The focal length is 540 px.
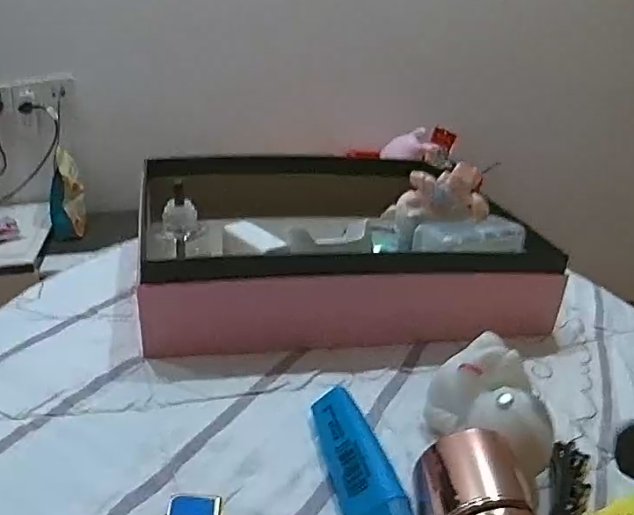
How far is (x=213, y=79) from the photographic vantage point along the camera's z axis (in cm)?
133.8

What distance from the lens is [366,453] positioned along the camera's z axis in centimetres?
20.9

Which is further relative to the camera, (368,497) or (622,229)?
(622,229)

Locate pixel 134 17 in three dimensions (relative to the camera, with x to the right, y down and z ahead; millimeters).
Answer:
(-407, -622, 1218)

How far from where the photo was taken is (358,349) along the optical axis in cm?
31.3

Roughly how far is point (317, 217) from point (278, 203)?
3.9 centimetres

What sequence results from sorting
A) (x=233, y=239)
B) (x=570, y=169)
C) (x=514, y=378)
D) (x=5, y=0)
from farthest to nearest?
(x=570, y=169), (x=5, y=0), (x=233, y=239), (x=514, y=378)

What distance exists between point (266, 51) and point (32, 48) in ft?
1.95

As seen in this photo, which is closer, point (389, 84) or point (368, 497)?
point (368, 497)

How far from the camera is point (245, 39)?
131.9 centimetres

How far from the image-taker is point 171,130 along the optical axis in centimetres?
136.0

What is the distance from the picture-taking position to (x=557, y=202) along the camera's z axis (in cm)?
177.6

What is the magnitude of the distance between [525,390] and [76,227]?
1186 millimetres

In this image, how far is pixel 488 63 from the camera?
1.52 metres

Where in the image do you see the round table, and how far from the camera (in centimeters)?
(39, 402), 23.2 centimeters

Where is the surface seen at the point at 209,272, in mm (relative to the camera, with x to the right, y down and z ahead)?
(-55, 8, 276)

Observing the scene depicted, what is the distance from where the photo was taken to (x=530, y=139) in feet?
5.42

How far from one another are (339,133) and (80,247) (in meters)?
0.76
